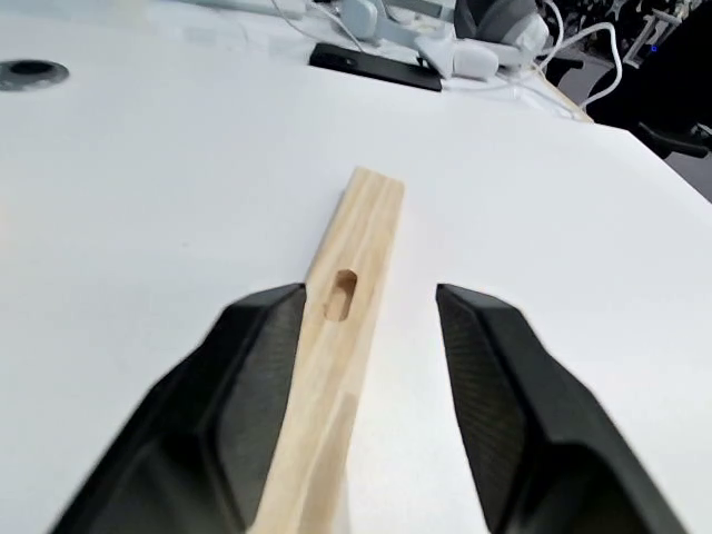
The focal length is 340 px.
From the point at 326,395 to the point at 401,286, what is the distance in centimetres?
7.8

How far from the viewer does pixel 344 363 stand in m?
0.137

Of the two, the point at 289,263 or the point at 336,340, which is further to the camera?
the point at 289,263

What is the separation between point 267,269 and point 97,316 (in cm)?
7.3

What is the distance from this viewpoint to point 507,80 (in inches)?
19.77

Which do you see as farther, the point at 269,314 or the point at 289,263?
the point at 289,263

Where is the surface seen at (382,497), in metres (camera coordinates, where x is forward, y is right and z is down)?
(0.116, 0.007, 0.074)

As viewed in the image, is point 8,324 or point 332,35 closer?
point 8,324

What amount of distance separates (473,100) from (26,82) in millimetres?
425

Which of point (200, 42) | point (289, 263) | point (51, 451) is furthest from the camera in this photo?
point (200, 42)

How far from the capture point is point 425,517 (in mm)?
115

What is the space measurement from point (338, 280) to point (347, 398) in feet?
0.197

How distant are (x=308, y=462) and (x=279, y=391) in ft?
0.159

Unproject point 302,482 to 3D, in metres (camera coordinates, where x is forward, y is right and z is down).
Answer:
(0.109, -0.019, 0.064)

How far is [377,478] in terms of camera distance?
12.0cm

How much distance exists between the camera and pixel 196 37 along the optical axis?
1.247 ft

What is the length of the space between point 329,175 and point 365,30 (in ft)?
1.170

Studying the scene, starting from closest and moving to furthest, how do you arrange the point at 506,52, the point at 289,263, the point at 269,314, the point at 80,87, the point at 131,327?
the point at 269,314 → the point at 131,327 → the point at 289,263 → the point at 80,87 → the point at 506,52

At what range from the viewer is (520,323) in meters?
0.070

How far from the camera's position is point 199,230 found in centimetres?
18.3

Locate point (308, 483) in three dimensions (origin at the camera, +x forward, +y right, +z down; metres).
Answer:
(0.109, -0.017, 0.065)

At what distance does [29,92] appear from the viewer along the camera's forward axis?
0.779 ft

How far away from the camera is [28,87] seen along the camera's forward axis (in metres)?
0.241
